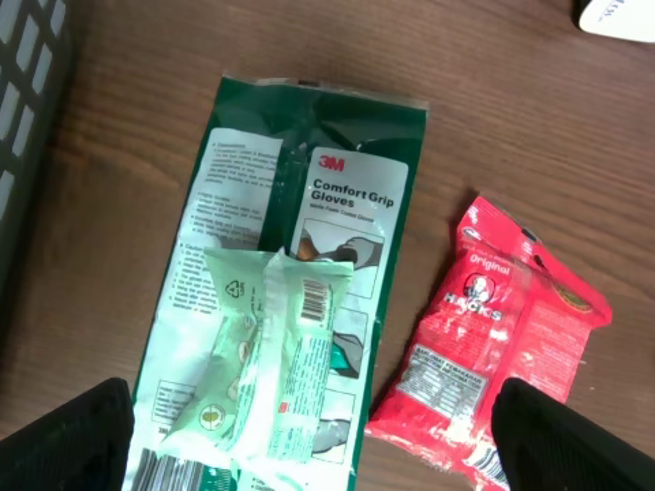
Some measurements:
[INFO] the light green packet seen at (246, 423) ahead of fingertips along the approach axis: 0.085 meters
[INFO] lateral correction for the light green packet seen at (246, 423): Left
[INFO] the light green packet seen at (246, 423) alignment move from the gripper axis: 0.030 meters left, 0.100 meters down
